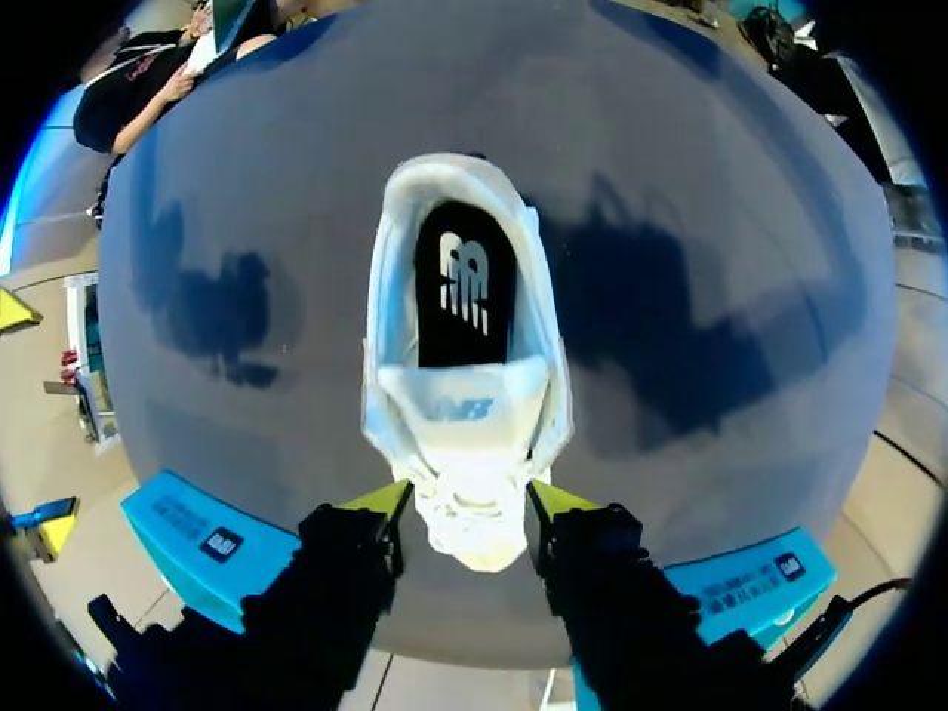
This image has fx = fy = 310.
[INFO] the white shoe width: 3.6 inches
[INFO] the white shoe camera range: 5.3 inches
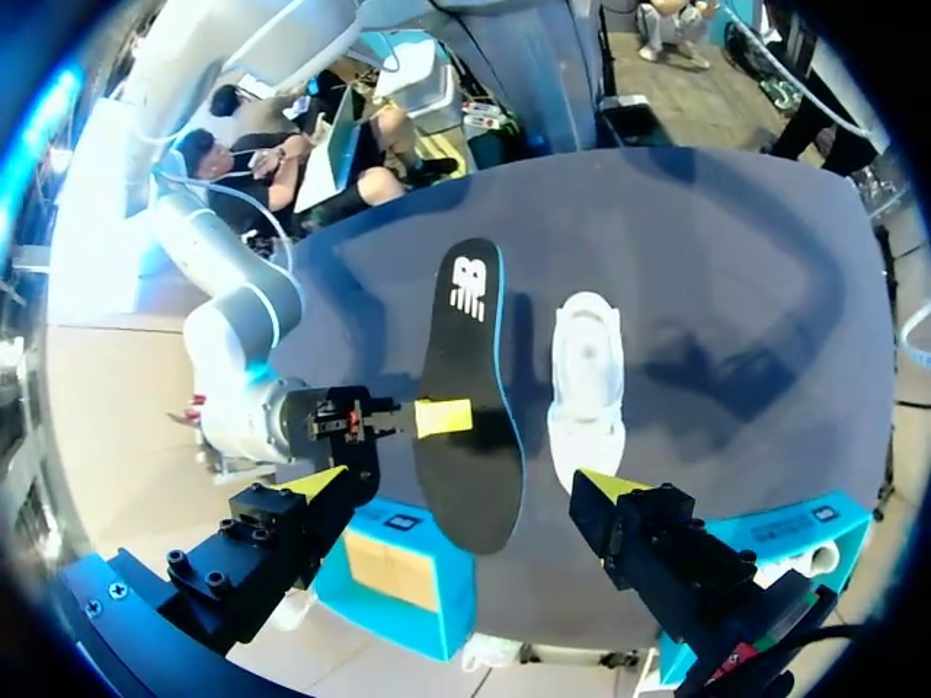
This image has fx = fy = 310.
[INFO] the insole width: 2.5 inches
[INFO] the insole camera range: 9.0 inches
